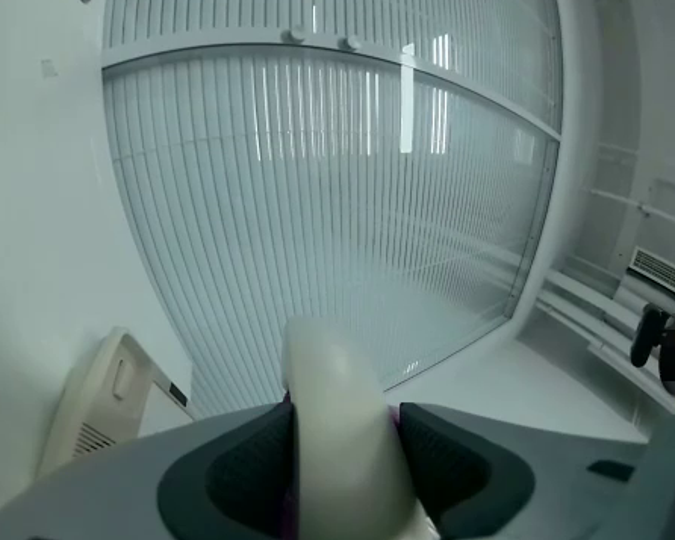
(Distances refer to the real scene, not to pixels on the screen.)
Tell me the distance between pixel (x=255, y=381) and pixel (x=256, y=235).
43.3 cm
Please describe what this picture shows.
A gripper with dark fingers holds a smooth, whitish, rounded object in front of a ribbed, translucent panel with a pale frame, with a beige device at the lower left and white rails at the right.
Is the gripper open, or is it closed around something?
Closed around an object
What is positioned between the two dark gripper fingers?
A smooth, whitish, rounded object
